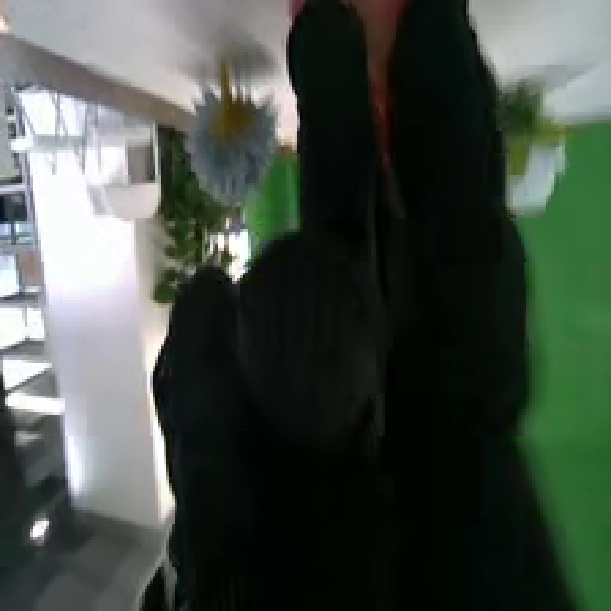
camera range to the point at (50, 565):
2.7 meters.
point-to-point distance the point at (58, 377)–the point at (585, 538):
3.6 meters.
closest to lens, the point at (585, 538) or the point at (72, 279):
The point at (585, 538).
